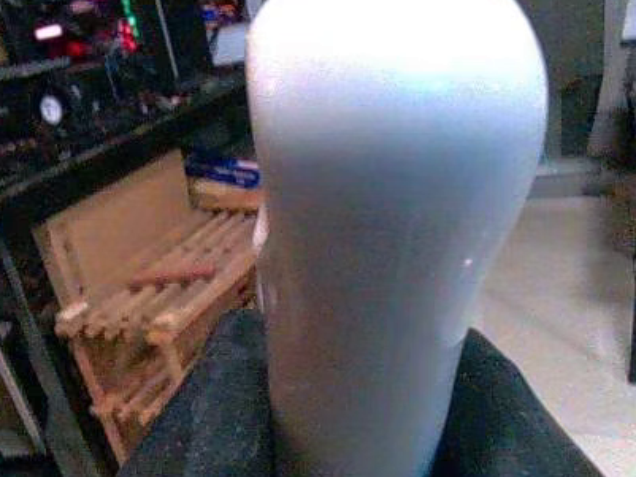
depth of pixel [0, 179] (inches) = 41
pixel [176, 309] distance from lens (inches) = 38
larger camera distance pixel [254, 468] or pixel [67, 213] = pixel [67, 213]
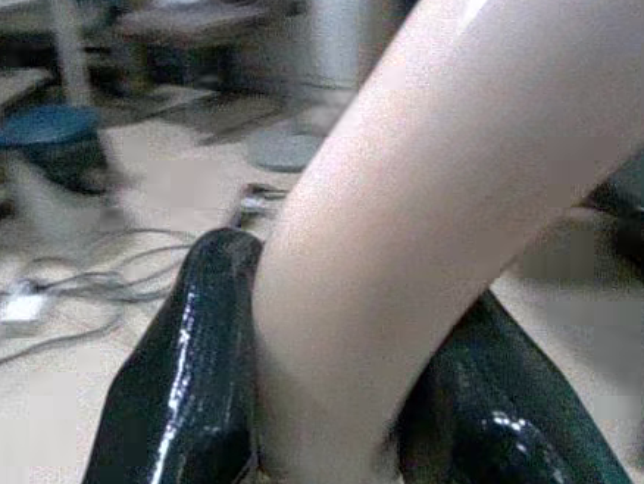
depth of pixel [396, 399] (inches) = 3
